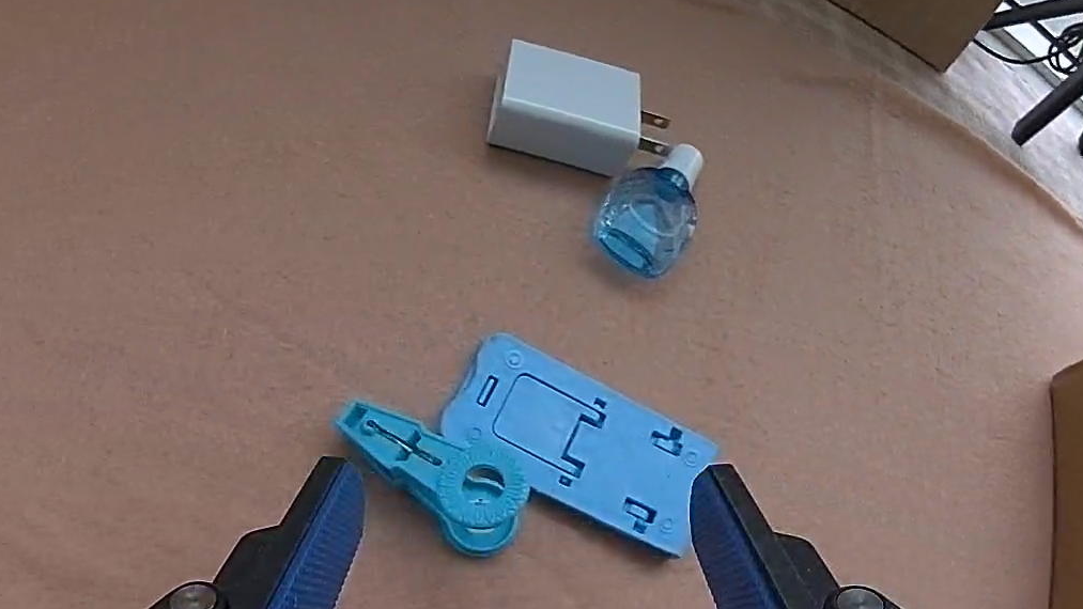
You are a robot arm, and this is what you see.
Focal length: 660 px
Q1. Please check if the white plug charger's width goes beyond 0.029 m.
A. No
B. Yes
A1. B

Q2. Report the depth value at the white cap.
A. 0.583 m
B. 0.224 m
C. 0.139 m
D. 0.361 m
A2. B

